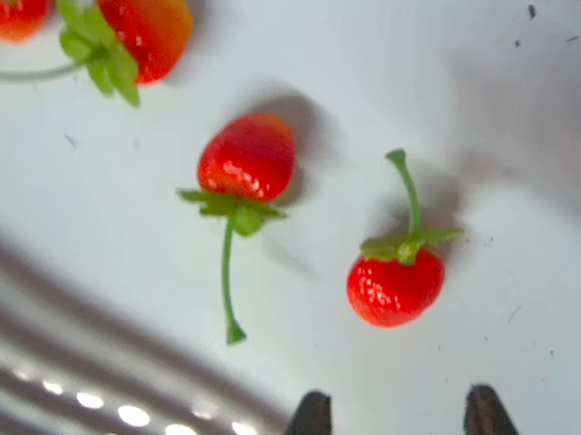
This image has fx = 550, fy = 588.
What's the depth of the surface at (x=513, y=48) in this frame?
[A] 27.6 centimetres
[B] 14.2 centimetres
[B]
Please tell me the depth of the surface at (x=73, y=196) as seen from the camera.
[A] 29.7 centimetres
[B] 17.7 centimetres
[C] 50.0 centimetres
[B]
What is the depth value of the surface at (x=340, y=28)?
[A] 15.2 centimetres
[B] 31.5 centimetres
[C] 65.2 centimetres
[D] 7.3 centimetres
[A]
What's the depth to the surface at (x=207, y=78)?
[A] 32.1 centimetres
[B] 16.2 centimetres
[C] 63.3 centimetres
[B]
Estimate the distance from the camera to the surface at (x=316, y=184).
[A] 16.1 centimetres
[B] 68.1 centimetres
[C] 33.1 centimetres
[A]
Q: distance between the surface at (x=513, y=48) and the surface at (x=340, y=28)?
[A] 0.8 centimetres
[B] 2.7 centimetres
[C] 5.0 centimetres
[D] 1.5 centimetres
[C]
